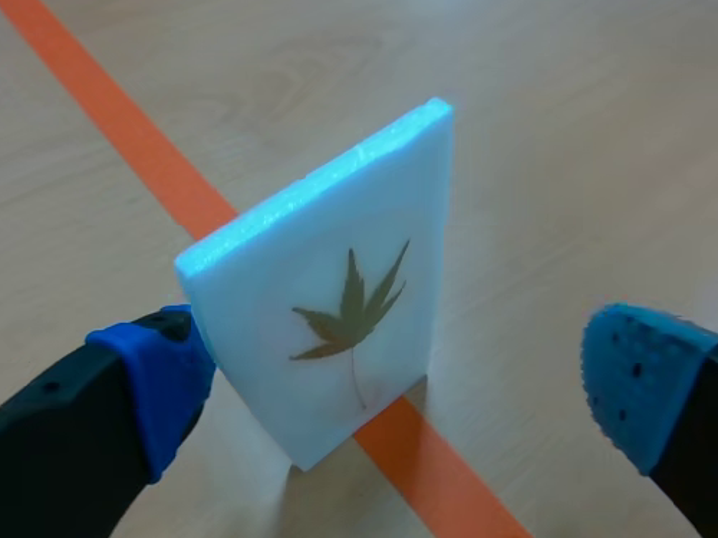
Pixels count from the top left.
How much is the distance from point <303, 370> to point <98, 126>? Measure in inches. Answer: ~7.0 in
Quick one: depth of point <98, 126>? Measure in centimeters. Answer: Roughly 24.1 cm from the viewpoint.
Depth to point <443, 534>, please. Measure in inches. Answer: About 5.6 in.
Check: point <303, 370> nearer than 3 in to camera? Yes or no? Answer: no
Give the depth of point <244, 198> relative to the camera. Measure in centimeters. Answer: About 21.6 cm from the camera.
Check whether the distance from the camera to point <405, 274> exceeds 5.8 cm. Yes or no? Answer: yes
